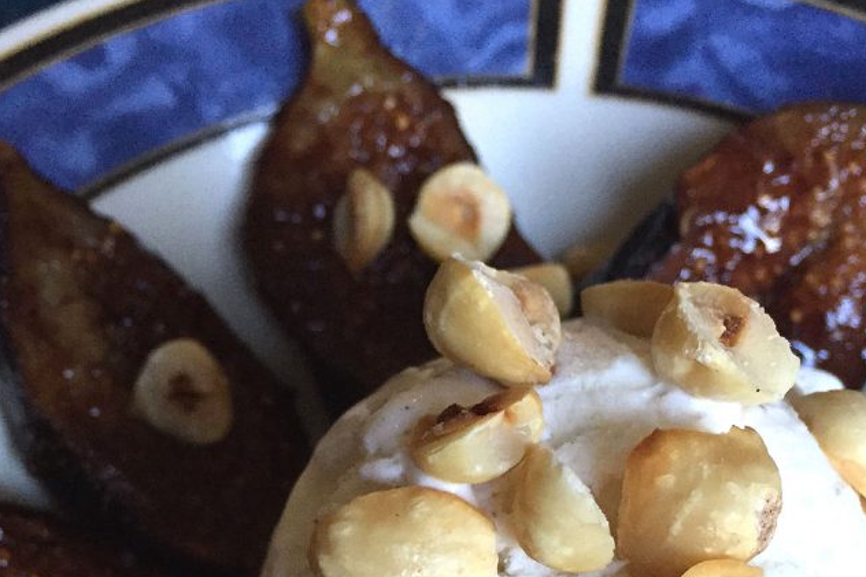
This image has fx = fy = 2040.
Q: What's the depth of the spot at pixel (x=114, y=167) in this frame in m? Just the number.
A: 0.21
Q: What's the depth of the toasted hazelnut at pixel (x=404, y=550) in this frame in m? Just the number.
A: 0.16
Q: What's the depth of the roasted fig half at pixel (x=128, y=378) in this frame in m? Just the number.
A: 0.20
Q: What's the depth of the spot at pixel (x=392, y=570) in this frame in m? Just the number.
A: 0.16
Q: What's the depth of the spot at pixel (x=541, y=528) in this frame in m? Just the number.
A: 0.16
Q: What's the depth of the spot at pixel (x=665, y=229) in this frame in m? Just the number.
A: 0.21
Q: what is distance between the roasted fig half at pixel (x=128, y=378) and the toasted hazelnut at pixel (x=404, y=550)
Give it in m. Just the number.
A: 0.05
